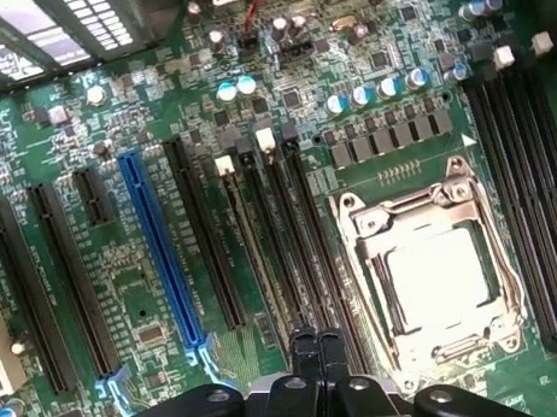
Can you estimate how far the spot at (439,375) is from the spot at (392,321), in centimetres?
Between the spot at (392,321) and the spot at (439,375), the distance is 3.8cm.
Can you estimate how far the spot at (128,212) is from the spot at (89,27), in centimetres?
Between the spot at (89,27) and the spot at (128,212), the distance is 8.1cm.
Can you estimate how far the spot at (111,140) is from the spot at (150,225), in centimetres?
Between the spot at (150,225) and the spot at (111,140), the distance is 4.4cm.
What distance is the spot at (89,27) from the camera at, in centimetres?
The spot at (89,27) sits 17.1cm from the camera.
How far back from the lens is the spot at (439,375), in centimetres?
The depth of the spot at (439,375) is 23.0cm.
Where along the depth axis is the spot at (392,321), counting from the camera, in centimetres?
The spot at (392,321) lies at roughly 22.4cm from the camera.
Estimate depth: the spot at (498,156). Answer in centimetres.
The photo places the spot at (498,156) at a depth of 22.7cm.
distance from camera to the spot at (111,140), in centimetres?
Seen from the camera, the spot at (111,140) lies at a depth of 21.4cm.
